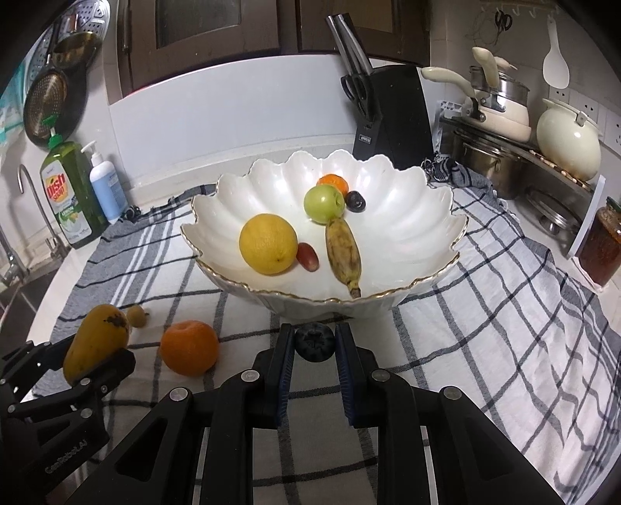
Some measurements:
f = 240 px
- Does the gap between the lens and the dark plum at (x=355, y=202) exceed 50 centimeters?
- No.
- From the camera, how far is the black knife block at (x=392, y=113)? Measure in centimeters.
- About 34.2 centimeters.
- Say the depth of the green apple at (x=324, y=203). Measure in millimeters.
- About 267 millimeters.
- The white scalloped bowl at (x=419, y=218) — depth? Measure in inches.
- About 10.3 inches.
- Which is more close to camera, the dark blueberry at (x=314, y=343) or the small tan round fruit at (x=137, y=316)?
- The dark blueberry.
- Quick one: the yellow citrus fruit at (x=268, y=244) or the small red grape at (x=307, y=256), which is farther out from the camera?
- The small red grape.
